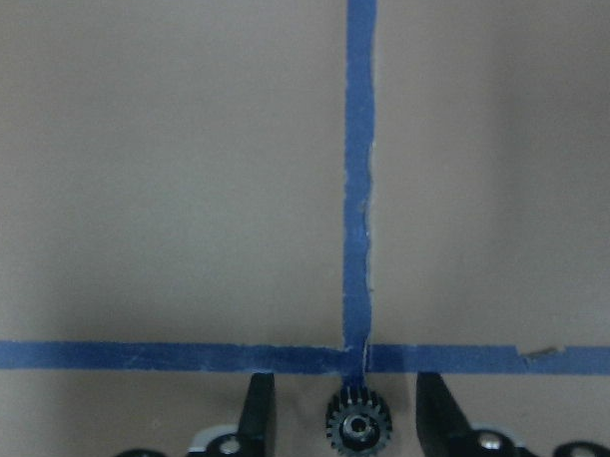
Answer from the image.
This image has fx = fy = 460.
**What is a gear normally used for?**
Transferring rotation between machine parts

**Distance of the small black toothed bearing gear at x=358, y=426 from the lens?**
About 15.5 centimetres

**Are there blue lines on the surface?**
Yes, blue lines run across the surface.

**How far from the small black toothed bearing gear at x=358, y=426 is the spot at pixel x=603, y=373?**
About 8.7 centimetres

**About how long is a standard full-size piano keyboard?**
A standard 88-key piano keyboard is about 1.2 metres long.

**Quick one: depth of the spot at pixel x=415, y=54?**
About 15.6 centimetres

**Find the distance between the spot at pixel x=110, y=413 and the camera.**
About 16.6 centimetres

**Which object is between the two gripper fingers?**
The small toothed gear

